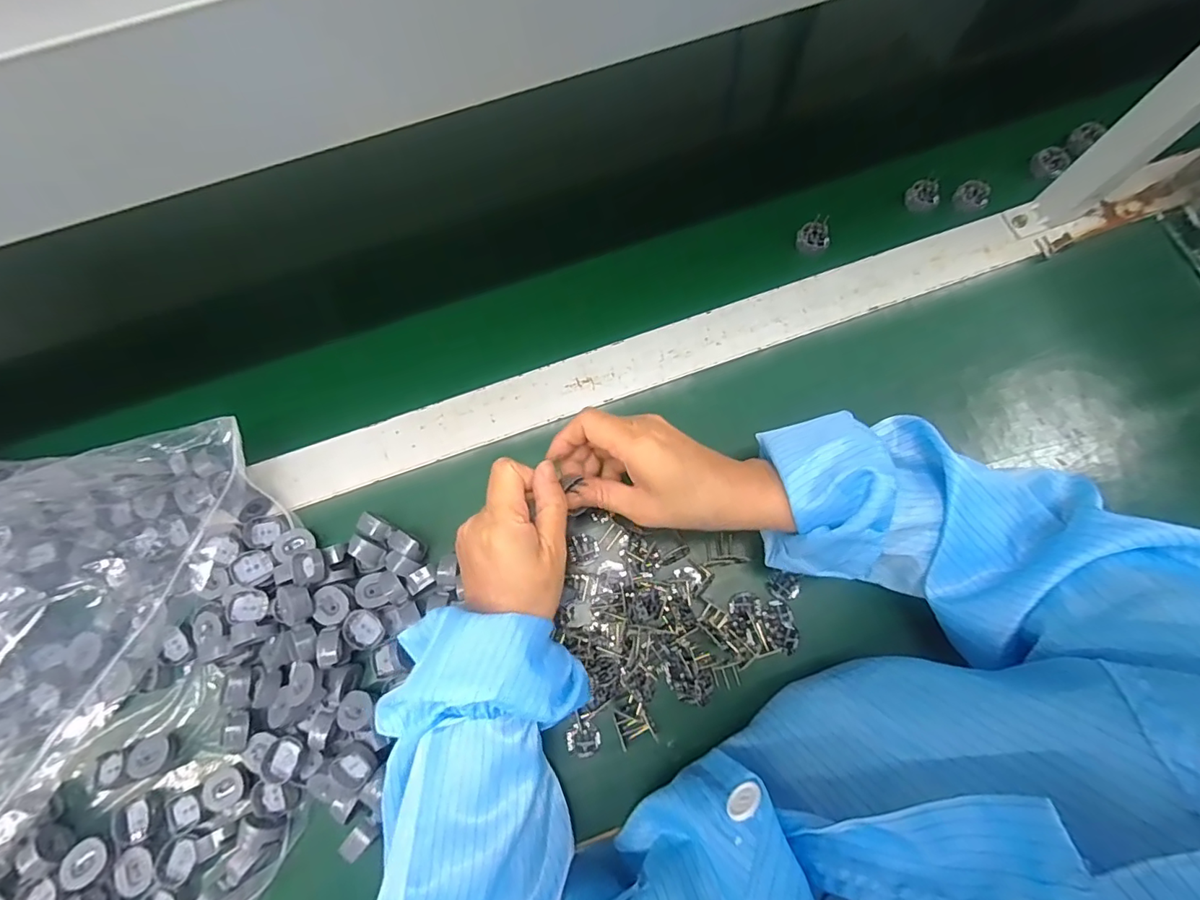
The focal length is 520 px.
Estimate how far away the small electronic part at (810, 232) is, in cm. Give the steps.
Edges: (817, 214), (817, 253)
True size ≈ 3.5 cm
Size in pixels = 253 - 214 = 39 px
Distance from the camera = focal length × true size / size in pixels = 520 × 3.5 / 39 = 46.7 cm
